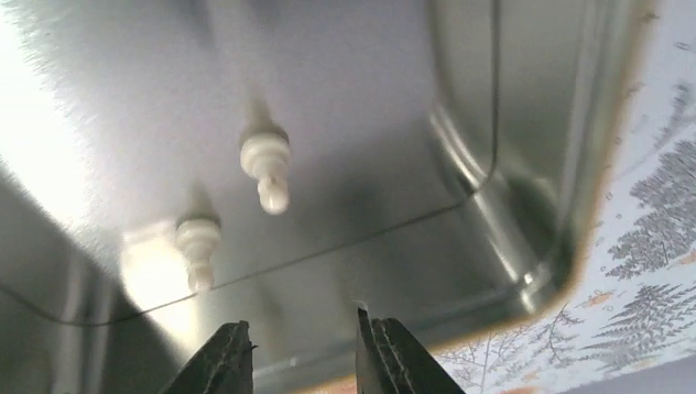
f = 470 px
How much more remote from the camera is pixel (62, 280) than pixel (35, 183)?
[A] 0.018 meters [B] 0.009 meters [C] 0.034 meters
C

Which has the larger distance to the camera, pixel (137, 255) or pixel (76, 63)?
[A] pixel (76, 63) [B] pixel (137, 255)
B

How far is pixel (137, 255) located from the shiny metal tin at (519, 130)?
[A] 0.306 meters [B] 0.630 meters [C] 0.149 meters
C

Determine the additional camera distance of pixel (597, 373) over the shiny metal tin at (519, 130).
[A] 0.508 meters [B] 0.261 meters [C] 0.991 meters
B

